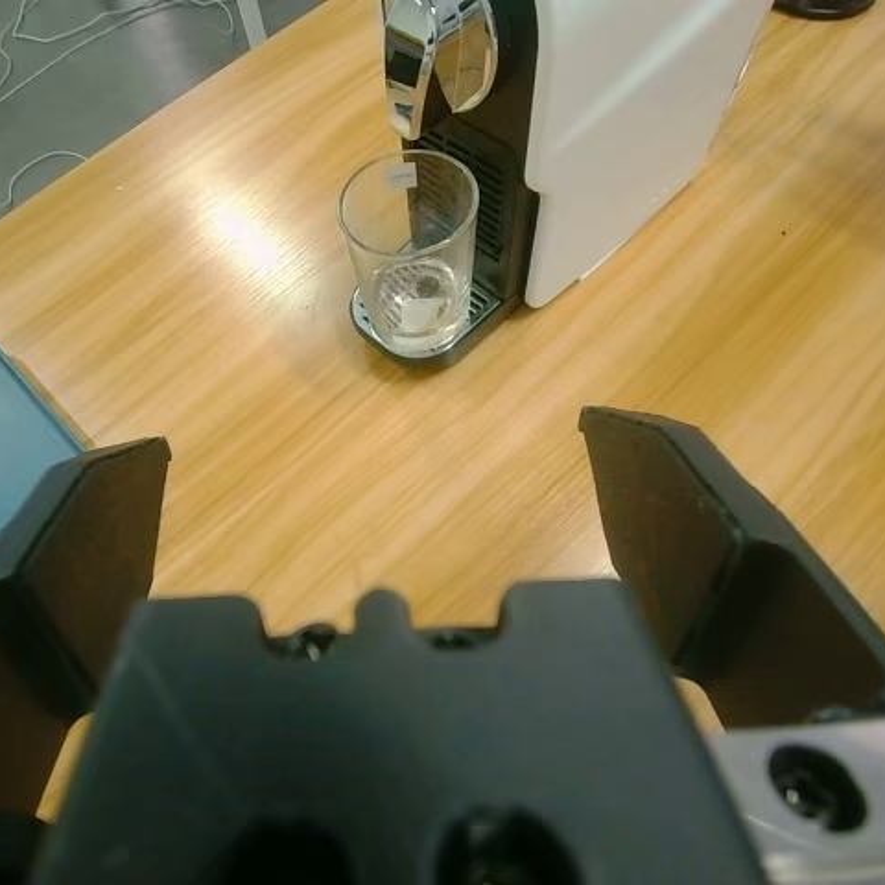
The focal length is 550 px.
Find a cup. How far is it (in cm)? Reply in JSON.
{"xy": [408, 207], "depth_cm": 31.9}
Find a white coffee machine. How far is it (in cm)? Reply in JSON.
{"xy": [579, 109], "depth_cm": 24.6}
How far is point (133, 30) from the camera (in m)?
1.92
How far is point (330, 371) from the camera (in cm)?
37.3
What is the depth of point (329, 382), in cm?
37.0
